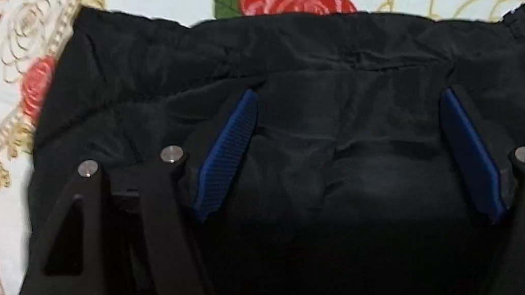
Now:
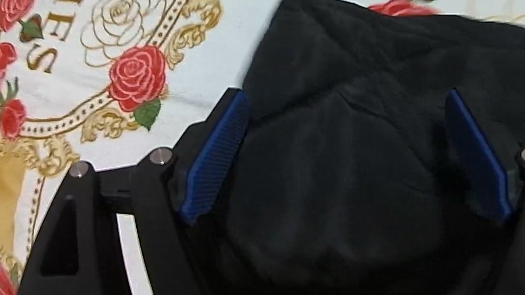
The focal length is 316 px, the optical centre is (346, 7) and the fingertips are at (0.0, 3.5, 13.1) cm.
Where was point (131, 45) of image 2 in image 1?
[35, 57]
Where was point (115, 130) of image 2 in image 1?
[29, 145]
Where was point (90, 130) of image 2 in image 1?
[12, 147]
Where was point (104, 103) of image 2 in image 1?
[19, 119]
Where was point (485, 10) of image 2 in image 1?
out of view
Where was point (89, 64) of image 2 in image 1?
[7, 80]
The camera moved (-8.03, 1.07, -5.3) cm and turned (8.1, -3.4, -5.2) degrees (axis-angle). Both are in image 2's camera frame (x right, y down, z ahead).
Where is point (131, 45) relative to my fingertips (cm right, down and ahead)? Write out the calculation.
Same point in image 1: (35, 57)
Lens distortion: too large to triangulate
Depth by eye ≈ 24.1 cm
Right of the camera ≈ -19.9 cm
Down from the camera ≈ 3.6 cm
Offset = (right, down, depth) − fingertips = (-19.9, 3.6, 24.1) − (0.0, 3.5, 13.1) = (-19.9, 0.1, 11.0) cm
Would closing now pinch that exact spot? no
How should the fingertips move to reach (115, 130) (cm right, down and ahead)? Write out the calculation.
Same point in image 1: (29, 145)
Lens distortion: too large to triangulate
Depth by eye ≈ 18.8 cm
Right of the camera ≈ -18.5 cm
Down from the camera ≈ 9.9 cm
Offset = (right, down, depth) − fingertips = (-18.5, 9.9, 18.8) − (0.0, 3.5, 13.1) = (-18.5, 6.4, 5.7) cm
Would closing now pinch that exact spot? no
